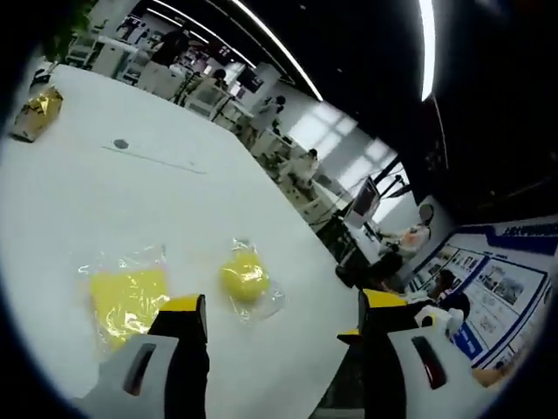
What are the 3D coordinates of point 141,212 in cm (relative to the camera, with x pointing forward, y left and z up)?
(23.4, 22.7, -0.4)

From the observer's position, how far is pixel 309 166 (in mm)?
3968

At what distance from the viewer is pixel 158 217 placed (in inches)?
10.12

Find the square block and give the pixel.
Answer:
(125, 298)

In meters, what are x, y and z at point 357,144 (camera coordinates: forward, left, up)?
(4.542, -2.028, 1.795)

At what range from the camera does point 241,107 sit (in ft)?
10.898

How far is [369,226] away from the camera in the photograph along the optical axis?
1584mm

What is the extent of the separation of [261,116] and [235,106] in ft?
1.944

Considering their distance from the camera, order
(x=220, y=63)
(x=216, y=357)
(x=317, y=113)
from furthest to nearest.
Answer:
(x=317, y=113)
(x=220, y=63)
(x=216, y=357)

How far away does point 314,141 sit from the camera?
505.4 cm

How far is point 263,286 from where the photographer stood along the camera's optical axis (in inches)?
10.79

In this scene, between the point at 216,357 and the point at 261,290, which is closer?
the point at 216,357

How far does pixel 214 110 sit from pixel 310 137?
3373 millimetres

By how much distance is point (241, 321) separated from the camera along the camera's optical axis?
23.3cm

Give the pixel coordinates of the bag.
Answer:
(35,112)

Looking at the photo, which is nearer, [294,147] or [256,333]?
[256,333]

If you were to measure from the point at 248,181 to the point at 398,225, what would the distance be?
14.269ft

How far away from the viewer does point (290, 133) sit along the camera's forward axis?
5395 mm

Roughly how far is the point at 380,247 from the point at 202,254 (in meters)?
2.096
